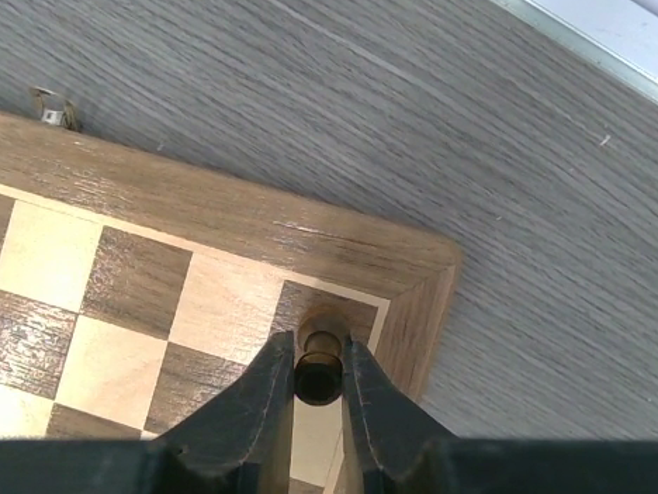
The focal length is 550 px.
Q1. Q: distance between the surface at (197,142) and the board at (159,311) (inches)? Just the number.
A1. 2.5

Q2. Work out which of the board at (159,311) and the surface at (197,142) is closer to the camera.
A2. board at (159,311)

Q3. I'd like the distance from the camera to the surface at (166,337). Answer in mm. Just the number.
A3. 174

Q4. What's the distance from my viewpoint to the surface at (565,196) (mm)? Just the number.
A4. 196

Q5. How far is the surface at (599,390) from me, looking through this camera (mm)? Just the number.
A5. 192

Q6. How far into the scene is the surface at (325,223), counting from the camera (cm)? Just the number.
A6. 17.5

